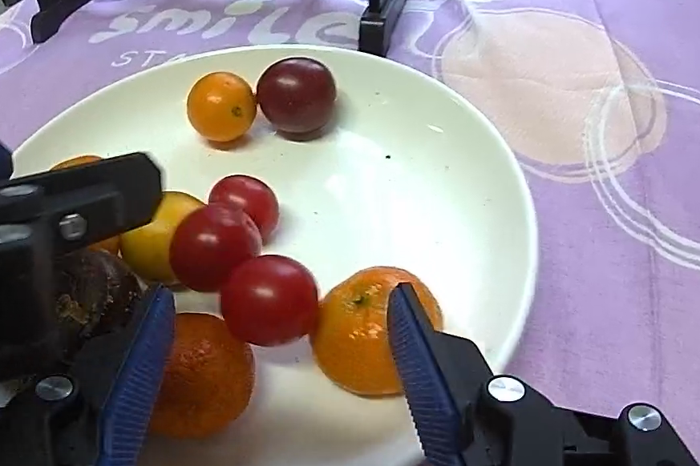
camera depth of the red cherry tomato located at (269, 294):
14.9 centimeters
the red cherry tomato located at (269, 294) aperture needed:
3.1 centimeters
